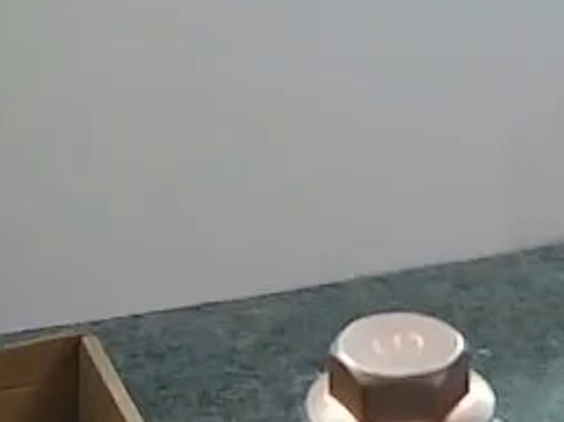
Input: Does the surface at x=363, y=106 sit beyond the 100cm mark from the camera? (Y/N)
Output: N
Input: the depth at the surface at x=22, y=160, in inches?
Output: Close to 17.3in.
